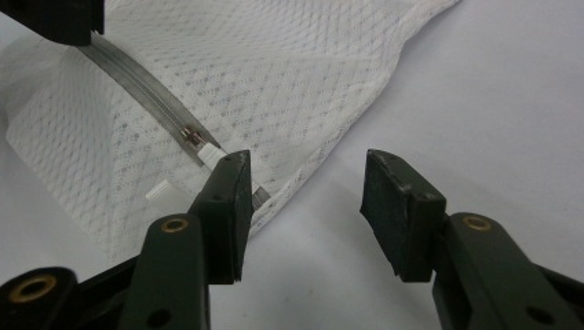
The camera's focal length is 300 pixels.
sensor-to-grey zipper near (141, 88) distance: 144 mm.
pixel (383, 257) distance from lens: 119 mm.
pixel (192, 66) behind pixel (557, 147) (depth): 34 mm.
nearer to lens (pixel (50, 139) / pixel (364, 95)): Pixel (364, 95).
